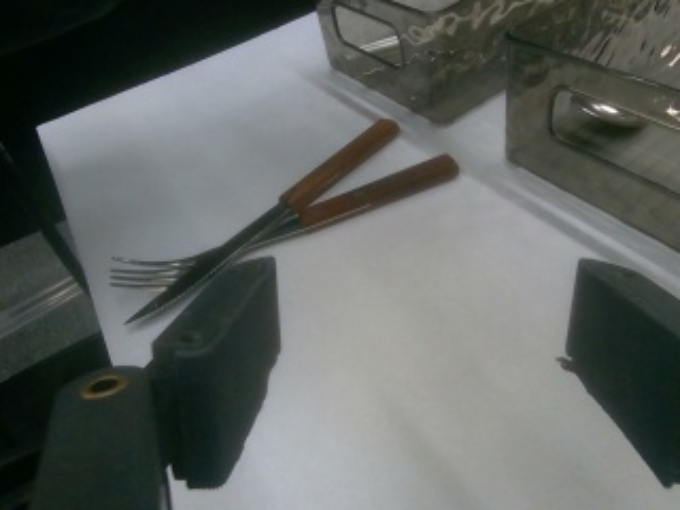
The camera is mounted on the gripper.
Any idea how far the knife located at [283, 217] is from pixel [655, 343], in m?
0.225 m
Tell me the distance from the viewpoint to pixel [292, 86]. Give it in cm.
39.6 cm
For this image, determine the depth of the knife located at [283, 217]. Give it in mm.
275 mm
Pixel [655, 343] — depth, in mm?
70 mm
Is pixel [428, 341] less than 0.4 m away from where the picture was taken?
Yes
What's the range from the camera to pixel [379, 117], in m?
0.336 m
